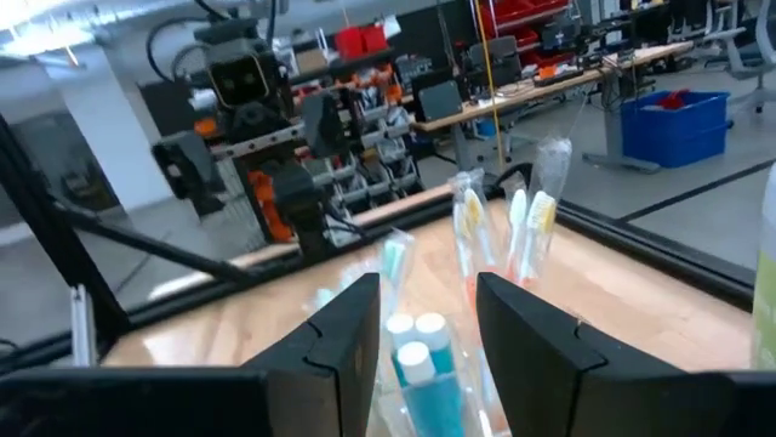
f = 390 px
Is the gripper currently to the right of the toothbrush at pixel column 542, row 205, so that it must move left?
No
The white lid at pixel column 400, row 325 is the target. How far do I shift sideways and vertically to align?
Needs 0.3 cm left and 13.5 cm down to point at the white lid at pixel column 400, row 325.
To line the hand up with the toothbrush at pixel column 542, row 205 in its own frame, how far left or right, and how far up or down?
The in-plane displacement from the gripper axis to the toothbrush at pixel column 542, row 205 amounts to 10.2 cm right and 3.7 cm down.
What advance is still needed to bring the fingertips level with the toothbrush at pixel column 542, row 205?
Estimated 18.3 cm.
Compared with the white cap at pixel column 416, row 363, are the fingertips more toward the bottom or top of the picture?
The fingertips are closer to the top edge than the white cap at pixel column 416, row 363.
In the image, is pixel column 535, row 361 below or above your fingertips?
In the image, pixel column 535, row 361 is below the fingertips.
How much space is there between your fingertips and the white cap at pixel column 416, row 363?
Estimated at 18.6 cm.
